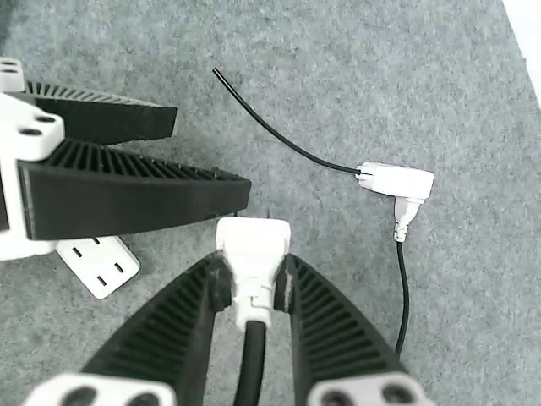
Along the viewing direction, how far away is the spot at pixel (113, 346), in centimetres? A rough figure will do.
~8 cm
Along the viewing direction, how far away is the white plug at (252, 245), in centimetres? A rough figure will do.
~12 cm
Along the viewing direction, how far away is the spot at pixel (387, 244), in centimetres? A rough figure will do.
~31 cm
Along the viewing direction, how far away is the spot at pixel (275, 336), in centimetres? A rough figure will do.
~28 cm
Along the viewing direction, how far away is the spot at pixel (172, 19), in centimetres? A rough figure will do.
~26 cm
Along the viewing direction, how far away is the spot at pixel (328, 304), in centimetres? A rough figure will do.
~10 cm
